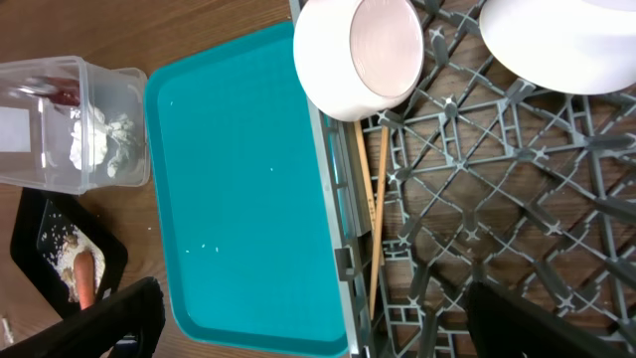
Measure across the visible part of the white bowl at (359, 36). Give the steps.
Physical size ≈ 10.7 cm
Edge pixels: (294, 60), (422, 60)
Size in the image = 422 - 294 = 128 px
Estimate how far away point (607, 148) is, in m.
0.266
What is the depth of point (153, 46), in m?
0.501
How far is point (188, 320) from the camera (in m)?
0.498
